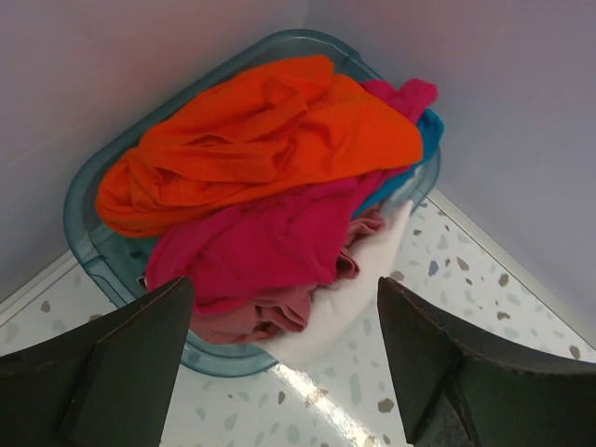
(1) What's the depth of the point at 264,128 in this frame? Round it. Tell me briefly.
Solution: 31 centimeters, roughly.
(2) How far is it from the point at 19,355 over to the point at 304,372? Round it. Tell me briefly.
Solution: 34 centimeters or so.
(3) Looking at this photo, what's the depth of the point at 19,355? Round it. Answer in a sentence.
Solution: The point at 19,355 sits about 8 centimeters away.
(4) I want to know how far the point at 404,91 is from the camera. Round it. Answer in a sentence.
Solution: The camera is 39 centimeters from the point at 404,91.
(5) From the point at 474,219, how far is the point at 404,91? Round it. Tell me briefly.
Solution: Straight line: 20 centimeters.
(6) How far would I have to move to get from the point at 299,36 to the point at 264,128 in a straight line? Round it. Tell me briefly.
Solution: ~17 centimeters
